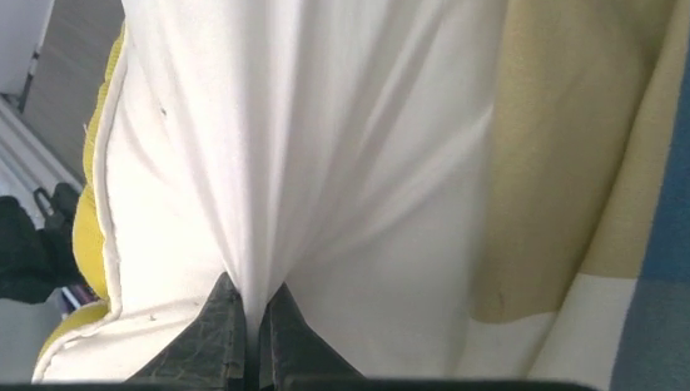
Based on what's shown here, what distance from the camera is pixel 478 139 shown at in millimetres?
194

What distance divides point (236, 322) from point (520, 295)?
0.137 metres

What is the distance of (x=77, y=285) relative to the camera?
519mm

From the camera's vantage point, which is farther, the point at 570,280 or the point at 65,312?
the point at 65,312

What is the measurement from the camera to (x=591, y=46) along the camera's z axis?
203mm

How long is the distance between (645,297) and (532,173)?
0.065 meters

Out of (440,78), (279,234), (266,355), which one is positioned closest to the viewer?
(266,355)

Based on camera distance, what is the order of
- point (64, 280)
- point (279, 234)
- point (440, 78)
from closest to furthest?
1. point (279, 234)
2. point (440, 78)
3. point (64, 280)

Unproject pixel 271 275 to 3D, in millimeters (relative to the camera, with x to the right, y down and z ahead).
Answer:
(-18, 19, 130)

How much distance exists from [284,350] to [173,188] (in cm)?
8.2

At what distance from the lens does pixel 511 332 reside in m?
0.212

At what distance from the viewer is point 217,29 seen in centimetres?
15.1

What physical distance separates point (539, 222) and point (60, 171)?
1.836 feet

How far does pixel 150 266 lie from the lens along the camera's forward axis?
159 mm

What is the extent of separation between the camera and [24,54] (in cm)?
69.0

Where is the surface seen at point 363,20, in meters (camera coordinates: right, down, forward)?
(0.005, -0.052, 0.167)

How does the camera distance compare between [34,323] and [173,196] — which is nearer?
[173,196]

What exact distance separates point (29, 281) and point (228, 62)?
1.349ft

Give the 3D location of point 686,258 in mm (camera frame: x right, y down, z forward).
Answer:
(119, 23, 207)

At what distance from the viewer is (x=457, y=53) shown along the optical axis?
18.9 cm

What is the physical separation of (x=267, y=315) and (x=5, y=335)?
69.8cm

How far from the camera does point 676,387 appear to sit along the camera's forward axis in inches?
8.21
